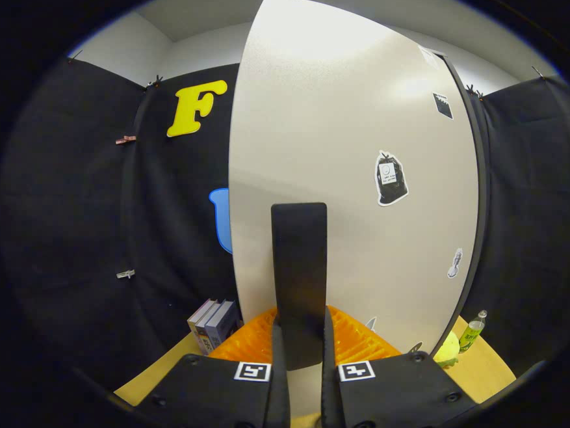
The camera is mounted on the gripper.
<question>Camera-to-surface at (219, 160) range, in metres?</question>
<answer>0.754 m</answer>
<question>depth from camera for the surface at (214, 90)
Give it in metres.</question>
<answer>0.756 m</answer>
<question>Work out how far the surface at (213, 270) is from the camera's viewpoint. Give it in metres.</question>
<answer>0.753 m</answer>
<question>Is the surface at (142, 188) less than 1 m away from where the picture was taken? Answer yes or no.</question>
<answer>Yes</answer>
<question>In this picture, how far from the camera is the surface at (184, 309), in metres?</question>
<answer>0.753 m</answer>
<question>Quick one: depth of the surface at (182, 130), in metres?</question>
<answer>0.756 m</answer>
